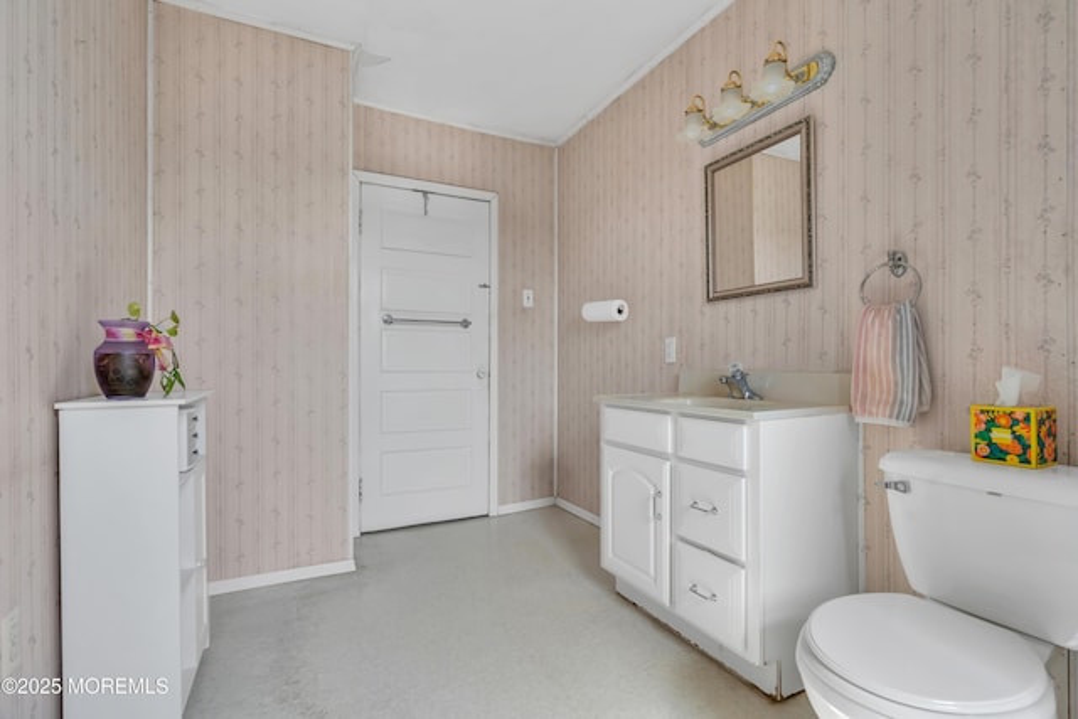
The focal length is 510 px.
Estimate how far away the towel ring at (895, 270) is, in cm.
156.9
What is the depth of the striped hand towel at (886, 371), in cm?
148.4
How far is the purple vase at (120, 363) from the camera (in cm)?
140.9
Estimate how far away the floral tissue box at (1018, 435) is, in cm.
119.5
